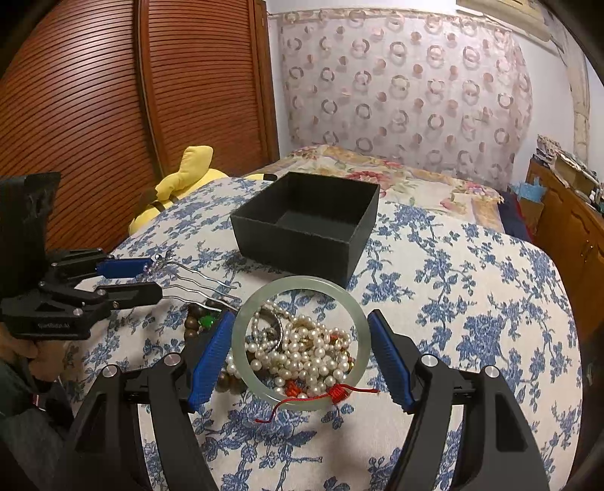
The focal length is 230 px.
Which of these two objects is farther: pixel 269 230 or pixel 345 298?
pixel 269 230

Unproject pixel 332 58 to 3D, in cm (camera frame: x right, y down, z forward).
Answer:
(27.7, -173.1, 150.1)

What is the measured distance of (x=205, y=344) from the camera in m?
0.083

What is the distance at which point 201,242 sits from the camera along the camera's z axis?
30.0 cm

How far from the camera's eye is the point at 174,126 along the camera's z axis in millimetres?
759

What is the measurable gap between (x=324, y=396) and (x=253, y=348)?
0.075 metres

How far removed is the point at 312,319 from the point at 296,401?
0.098 m

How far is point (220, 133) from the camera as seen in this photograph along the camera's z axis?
100.3cm

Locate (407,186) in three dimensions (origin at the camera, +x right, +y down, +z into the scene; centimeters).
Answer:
(53.5, -34.5, 104.9)

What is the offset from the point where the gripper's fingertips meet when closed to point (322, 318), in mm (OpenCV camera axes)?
(18, 19, 66)

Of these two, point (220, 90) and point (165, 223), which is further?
point (220, 90)

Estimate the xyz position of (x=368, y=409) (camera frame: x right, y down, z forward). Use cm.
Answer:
(4.7, 10.8, 13.1)

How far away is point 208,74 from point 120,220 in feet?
2.512

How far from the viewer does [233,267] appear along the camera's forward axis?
0.257 m

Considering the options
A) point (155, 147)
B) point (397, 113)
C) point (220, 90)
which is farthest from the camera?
point (397, 113)

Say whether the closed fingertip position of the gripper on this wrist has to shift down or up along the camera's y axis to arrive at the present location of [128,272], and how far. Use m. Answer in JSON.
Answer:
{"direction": "up", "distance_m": 0.020}

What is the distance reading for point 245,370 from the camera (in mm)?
105

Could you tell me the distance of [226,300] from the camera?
0.218m

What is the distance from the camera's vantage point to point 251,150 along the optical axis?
1252 millimetres

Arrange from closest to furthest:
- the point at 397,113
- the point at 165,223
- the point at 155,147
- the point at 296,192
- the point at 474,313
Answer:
the point at 474,313
the point at 296,192
the point at 165,223
the point at 155,147
the point at 397,113

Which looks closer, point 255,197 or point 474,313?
point 474,313

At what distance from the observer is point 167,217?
0.369 metres

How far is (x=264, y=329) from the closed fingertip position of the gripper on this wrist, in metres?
0.067

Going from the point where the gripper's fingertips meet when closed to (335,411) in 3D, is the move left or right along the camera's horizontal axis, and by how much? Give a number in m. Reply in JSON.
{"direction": "right", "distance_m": 0.023}

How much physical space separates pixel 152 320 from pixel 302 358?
165 millimetres

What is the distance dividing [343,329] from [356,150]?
2136 millimetres

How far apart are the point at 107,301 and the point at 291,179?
265 mm
